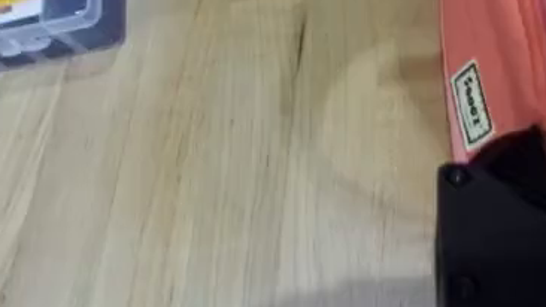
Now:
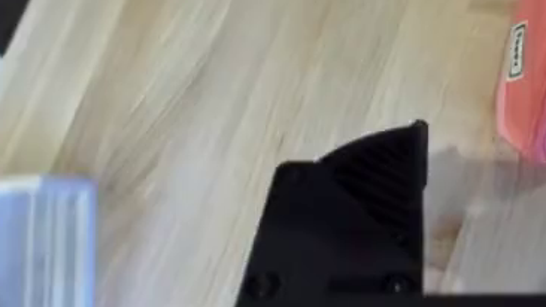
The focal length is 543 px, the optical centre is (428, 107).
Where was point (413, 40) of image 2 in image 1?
[317, 146]
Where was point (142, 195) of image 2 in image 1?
out of view
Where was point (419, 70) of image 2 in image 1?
[337, 183]
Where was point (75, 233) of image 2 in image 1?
out of view
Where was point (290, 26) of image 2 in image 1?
[133, 180]
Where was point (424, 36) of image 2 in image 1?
[330, 136]
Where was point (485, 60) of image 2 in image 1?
[421, 141]
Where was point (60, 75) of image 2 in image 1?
out of view
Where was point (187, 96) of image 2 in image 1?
out of view
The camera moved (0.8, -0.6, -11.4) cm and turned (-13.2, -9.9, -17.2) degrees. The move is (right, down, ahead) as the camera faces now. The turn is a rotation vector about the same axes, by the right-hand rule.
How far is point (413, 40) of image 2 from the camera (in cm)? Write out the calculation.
Same point in image 1: (317, 146)
Lens distortion: small
Corrected for the turn = (317, 146) rotated by (13.2, 9.9, 17.2) degrees = (423, 2)
Disparity in y = 2 − 40 = -38 px
Pixels from centre = 2 − 107 = -105 px
Depth = (focal length × move down − pixels from centre × move ahead) ÷ disparity = (543 × (-0.6) − (-105) × (-11.4)) ÷ (-38) = (-325.8 − 1197) ÷ (-38) = -1522.8 ÷ (-38) = 40.1 cm
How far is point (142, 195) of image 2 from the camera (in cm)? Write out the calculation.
Same point in image 1: out of view, so can't triangulate
Depth by eye ≈ 41.2 cm
